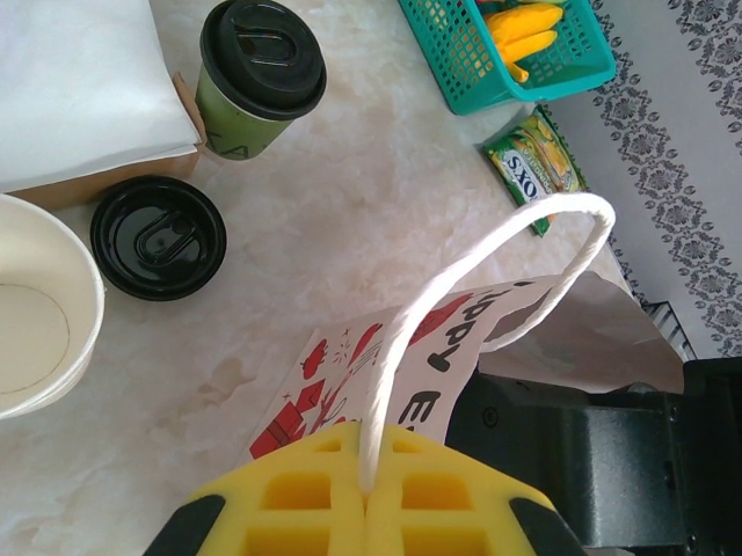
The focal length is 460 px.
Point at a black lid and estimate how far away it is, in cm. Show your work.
Position in the image: (158, 232)
Edge pixels: (112, 192), (204, 284)
Apparent size = √((204 − 112)² + (284 − 192)²) = 130 px
Physical size ≈ 8.8 cm
Depth = focal length × physical size / apparent size = 460 × 8.8 / 130 = 31.1 cm
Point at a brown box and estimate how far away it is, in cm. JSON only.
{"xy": [65, 194], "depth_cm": 29.7}
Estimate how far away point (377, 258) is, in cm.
46.1
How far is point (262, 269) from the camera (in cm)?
39.5
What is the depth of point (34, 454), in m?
0.28
